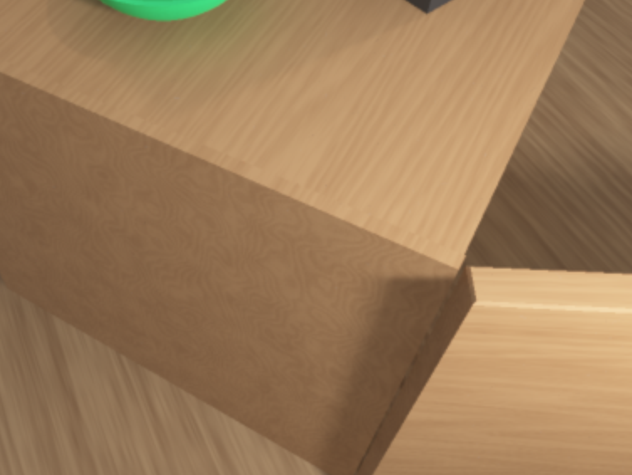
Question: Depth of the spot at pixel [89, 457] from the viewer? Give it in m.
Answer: approximately 0.403 m

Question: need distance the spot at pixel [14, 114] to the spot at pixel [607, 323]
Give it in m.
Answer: approximately 0.234 m

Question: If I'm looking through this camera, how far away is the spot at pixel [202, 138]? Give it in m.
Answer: approximately 0.248 m

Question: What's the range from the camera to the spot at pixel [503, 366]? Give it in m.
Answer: approximately 0.255 m

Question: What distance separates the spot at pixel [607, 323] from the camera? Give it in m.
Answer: approximately 0.230 m

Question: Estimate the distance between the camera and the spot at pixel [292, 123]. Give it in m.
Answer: approximately 0.256 m

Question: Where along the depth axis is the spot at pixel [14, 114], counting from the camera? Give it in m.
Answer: approximately 0.278 m

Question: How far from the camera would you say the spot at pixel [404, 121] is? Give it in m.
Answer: approximately 0.261 m

